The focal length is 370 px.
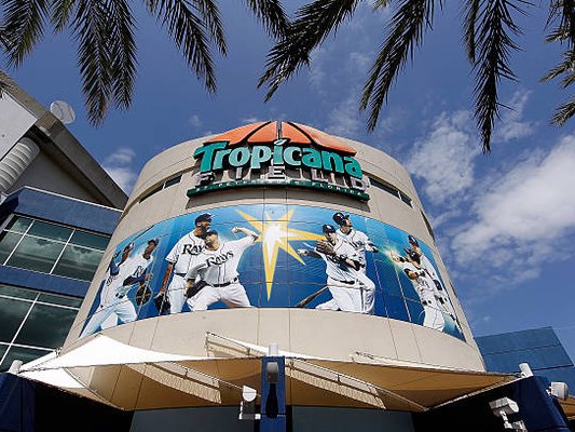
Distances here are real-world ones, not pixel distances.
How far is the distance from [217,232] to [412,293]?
20.6 feet

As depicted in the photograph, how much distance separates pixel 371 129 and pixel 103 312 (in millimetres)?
9468

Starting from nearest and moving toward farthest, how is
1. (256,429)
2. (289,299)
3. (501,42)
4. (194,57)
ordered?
1. (501,42)
2. (194,57)
3. (256,429)
4. (289,299)

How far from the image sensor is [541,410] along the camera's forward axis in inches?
255

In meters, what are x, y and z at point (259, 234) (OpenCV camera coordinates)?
(-0.87, 0.58, 11.43)

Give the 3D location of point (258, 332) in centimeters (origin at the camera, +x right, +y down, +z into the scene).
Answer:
(-73, 292, 928)

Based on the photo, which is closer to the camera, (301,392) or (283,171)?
(301,392)

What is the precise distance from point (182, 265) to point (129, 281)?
1963 millimetres

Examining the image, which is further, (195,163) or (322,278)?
(195,163)

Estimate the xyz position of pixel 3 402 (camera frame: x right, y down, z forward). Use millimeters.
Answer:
(-4708, 3088, 6067)

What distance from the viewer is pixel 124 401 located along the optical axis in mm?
8964

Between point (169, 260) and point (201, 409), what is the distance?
4.30 m

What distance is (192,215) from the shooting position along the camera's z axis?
12.5m

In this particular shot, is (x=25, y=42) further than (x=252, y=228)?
No

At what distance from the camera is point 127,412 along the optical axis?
9.14m

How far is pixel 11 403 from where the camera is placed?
6193 mm

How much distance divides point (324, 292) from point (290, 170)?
5.18 m

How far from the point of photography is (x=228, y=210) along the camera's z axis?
40.5ft

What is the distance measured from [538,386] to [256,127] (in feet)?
40.2

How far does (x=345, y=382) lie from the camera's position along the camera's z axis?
26.4 ft

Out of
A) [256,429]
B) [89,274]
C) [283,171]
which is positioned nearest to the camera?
[256,429]

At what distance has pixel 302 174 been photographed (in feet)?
44.3

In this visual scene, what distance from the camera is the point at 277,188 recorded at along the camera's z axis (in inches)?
512
